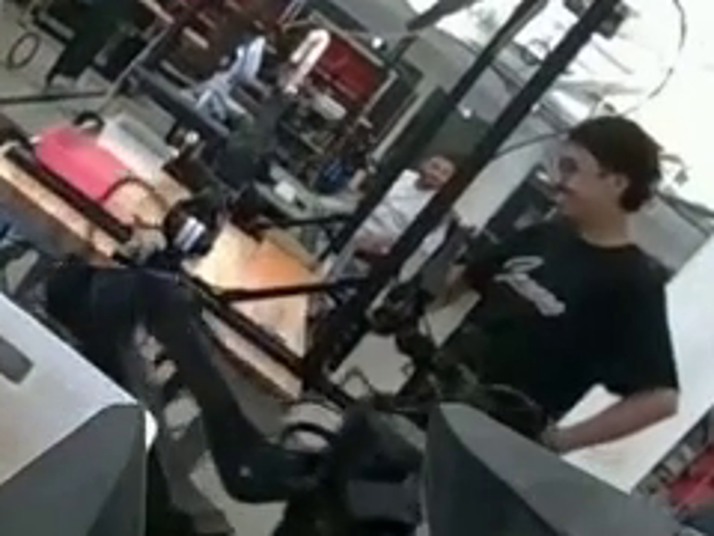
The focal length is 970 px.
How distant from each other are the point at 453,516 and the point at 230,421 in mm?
698

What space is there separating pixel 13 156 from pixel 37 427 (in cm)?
123.2

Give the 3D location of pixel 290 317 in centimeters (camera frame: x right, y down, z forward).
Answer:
(-15.4, 10.8, 210.7)

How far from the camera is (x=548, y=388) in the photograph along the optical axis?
232.0 centimetres

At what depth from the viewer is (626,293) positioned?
226.4 cm

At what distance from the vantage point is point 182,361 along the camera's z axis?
32.36 inches

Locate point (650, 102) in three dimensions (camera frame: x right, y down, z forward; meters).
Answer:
(1.303, -0.750, 4.649)

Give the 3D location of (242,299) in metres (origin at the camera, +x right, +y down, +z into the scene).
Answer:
(-0.240, 0.064, 1.959)

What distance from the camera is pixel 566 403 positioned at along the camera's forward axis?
7.648 ft

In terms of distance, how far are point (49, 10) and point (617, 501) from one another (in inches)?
201.32

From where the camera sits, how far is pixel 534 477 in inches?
3.48

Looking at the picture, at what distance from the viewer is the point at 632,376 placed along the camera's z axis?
2277 mm

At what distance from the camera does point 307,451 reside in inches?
28.84

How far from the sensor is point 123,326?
0.848m

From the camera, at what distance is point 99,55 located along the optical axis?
479.5 cm
